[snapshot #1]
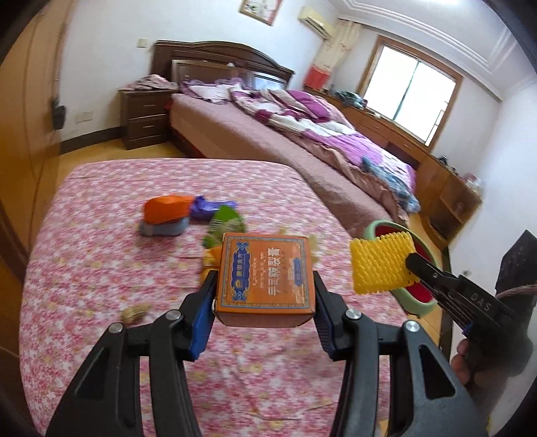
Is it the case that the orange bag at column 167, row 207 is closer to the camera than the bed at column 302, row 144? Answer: yes
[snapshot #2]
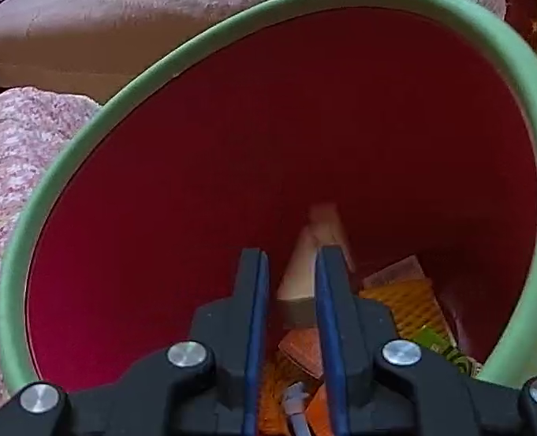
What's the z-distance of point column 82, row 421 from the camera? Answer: approx. 7.1 centimetres
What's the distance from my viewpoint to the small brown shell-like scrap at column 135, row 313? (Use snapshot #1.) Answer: approx. 16.6 centimetres
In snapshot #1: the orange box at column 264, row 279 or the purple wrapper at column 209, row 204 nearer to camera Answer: the orange box
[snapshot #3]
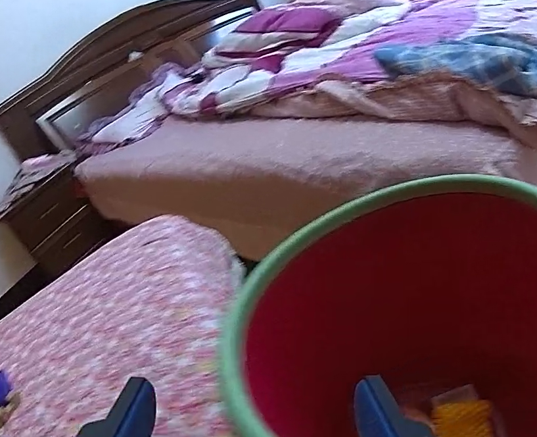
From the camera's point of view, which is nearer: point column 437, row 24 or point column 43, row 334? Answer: point column 43, row 334
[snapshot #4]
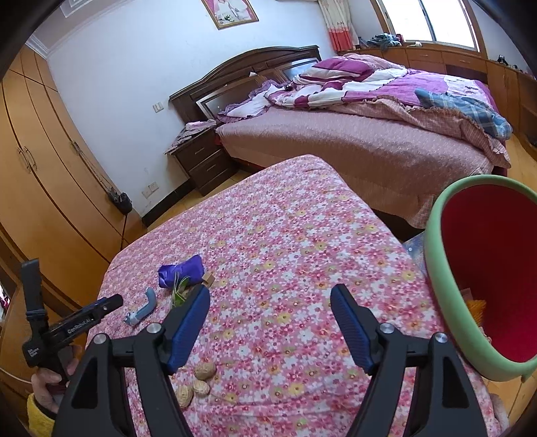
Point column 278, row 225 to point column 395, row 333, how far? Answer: approx. 22.0 centimetres
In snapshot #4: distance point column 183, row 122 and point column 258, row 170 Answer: approx. 99.9 centimetres
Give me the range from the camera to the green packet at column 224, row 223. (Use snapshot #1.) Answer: approx. 28.0 centimetres
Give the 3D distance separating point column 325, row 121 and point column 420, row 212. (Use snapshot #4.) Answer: approx. 55.6 centimetres
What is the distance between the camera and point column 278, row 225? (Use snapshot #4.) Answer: approx. 27.5 centimetres
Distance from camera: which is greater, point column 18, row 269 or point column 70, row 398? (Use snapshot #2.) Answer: point column 18, row 269
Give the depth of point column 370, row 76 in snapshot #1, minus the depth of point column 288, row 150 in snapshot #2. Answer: 225.9 centimetres
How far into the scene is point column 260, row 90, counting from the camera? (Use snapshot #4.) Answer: approx. 176.8 centimetres
